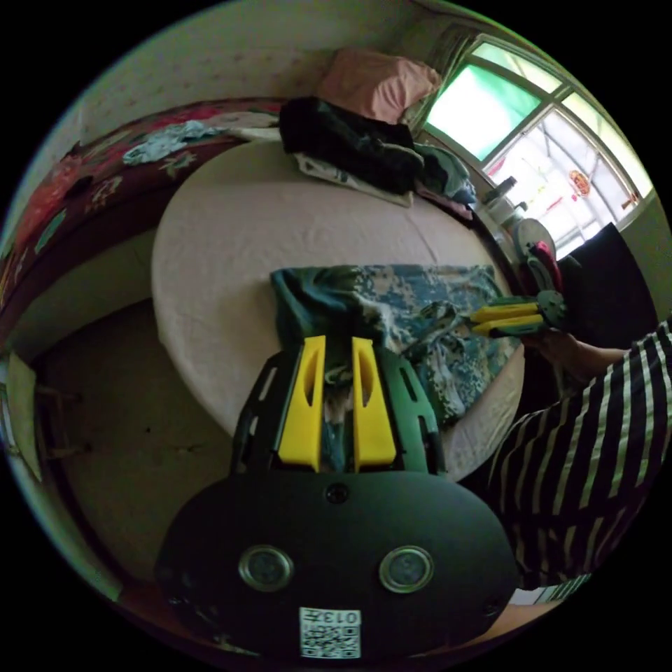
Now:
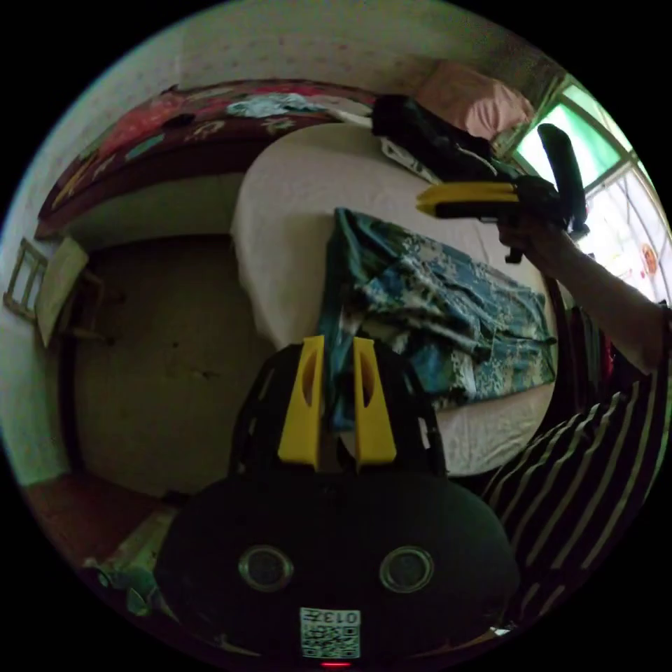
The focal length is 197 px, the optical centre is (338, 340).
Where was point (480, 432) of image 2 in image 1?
[476, 430]
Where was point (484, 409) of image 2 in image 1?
[474, 409]
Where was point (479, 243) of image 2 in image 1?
[422, 243]
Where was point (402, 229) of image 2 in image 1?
[349, 268]
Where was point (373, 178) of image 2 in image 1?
[298, 209]
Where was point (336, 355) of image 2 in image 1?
[335, 450]
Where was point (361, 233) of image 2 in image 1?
[308, 298]
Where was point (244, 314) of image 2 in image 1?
hidden
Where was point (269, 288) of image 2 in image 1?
[236, 408]
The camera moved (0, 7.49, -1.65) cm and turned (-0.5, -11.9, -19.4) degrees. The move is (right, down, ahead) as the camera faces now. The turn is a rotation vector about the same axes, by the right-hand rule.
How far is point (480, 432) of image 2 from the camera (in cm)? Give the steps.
Match in image 1: (476, 430)
Lens distortion: too large to triangulate
Depth ≈ 20.5 cm
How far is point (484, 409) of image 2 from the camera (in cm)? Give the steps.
Match in image 1: (474, 409)
Lens distortion: too large to triangulate
Depth ≈ 21.3 cm
